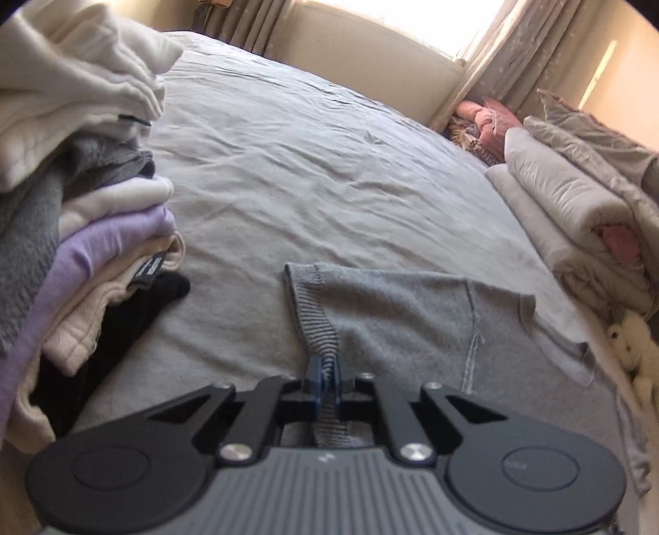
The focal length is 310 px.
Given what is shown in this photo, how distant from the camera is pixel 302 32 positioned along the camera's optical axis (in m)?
1.586

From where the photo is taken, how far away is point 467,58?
153.0 cm

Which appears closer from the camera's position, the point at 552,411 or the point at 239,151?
the point at 552,411

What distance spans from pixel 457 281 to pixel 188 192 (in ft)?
0.853

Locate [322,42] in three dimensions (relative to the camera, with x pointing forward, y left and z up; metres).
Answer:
(1.626, 0.017, 1.719)

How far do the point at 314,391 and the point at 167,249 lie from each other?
0.412ft

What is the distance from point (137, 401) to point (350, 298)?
14.8 cm

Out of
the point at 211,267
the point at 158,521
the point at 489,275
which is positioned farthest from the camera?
the point at 489,275

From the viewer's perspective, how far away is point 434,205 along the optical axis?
43.9cm

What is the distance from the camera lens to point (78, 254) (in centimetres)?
8.2

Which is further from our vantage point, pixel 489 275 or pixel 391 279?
pixel 489 275

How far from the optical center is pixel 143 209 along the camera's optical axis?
0.132 metres

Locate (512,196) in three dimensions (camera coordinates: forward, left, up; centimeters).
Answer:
(73.7, -53.9, 27.2)

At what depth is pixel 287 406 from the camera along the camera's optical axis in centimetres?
9.3

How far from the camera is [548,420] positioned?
0.214m

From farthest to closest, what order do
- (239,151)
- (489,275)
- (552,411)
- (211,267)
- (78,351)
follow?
(489,275) → (239,151) → (552,411) → (211,267) → (78,351)

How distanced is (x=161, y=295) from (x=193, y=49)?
111.1 centimetres

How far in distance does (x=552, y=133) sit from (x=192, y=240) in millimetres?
1000

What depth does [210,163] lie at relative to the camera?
0.877 feet

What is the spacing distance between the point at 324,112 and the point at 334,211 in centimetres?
42.6

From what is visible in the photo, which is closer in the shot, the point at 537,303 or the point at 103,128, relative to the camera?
the point at 103,128

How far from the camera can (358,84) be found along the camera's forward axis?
1797 millimetres

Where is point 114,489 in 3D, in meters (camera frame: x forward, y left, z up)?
(0.041, 0.042, -0.040)
